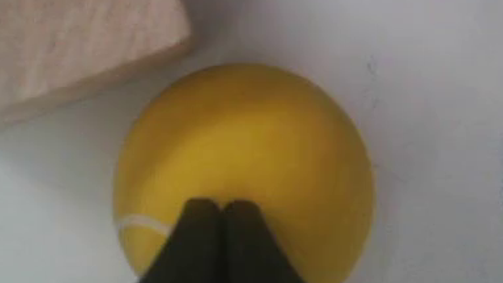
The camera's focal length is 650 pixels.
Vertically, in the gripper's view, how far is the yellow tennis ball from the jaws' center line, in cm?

up by 1.8 centimetres

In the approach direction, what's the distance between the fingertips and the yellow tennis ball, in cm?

1.4 centimetres

